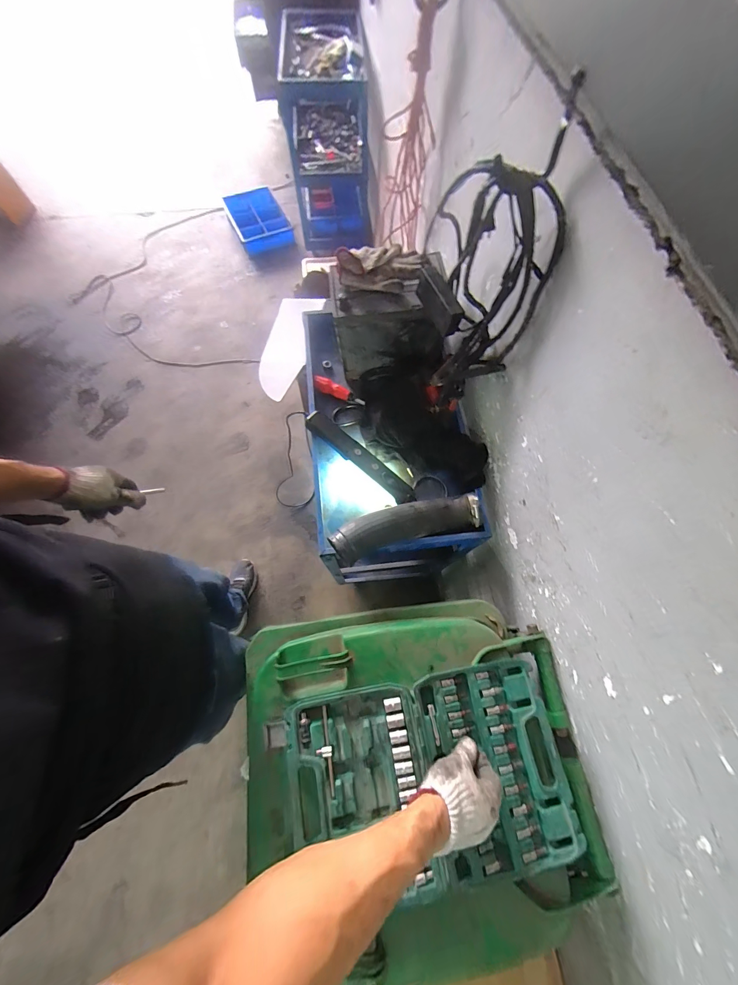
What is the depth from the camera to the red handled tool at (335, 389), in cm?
85.9
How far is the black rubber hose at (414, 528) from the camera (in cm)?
67.4
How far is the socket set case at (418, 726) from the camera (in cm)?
49.7
